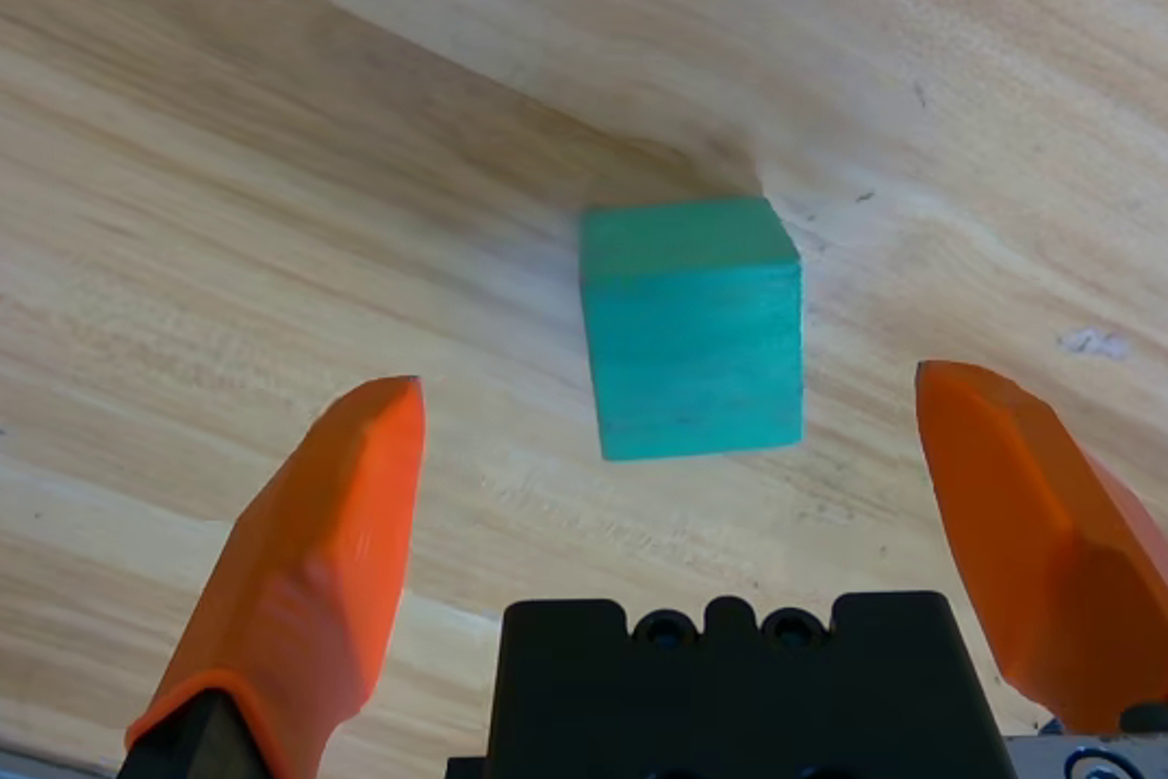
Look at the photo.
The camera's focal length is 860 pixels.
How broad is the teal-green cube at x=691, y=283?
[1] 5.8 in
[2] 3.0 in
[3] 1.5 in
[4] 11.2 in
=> [3] 1.5 in
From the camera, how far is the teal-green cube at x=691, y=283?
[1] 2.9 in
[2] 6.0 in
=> [2] 6.0 in
